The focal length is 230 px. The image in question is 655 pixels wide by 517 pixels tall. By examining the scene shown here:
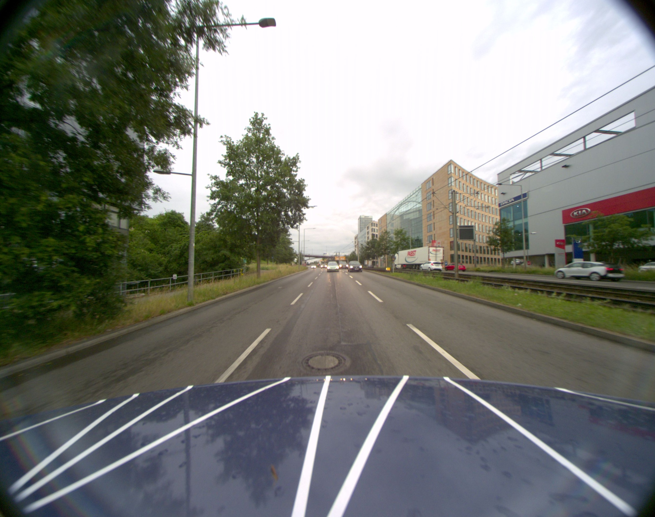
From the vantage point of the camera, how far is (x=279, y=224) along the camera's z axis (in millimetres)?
20331

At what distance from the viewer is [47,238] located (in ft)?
14.5

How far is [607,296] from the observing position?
31.3 feet

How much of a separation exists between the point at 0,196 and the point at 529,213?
5303 cm

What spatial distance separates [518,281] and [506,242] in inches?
820

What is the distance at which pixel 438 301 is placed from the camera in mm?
8749

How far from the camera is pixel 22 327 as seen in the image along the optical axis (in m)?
3.92

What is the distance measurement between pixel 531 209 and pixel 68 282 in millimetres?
52581

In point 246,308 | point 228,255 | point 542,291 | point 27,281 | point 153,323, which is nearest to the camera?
point 27,281

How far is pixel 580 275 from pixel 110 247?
1161 inches

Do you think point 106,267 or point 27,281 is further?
point 106,267

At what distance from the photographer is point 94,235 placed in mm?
4782

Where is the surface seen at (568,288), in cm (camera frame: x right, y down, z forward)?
(1305, 147, 1254)

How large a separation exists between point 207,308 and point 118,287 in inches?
141

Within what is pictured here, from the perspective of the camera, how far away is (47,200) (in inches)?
170

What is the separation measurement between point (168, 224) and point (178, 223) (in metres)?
1.76

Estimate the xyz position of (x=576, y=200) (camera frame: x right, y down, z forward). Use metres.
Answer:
(34.20, -8.32, 31.79)

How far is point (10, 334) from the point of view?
3.69m

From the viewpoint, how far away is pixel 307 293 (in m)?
12.1

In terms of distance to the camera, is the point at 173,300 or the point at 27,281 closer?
the point at 27,281

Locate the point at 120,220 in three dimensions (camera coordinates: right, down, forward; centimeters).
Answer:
(-627, -122, 694)

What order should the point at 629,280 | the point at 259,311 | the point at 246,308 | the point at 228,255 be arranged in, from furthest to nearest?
the point at 228,255
the point at 629,280
the point at 246,308
the point at 259,311

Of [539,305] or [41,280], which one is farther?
[539,305]
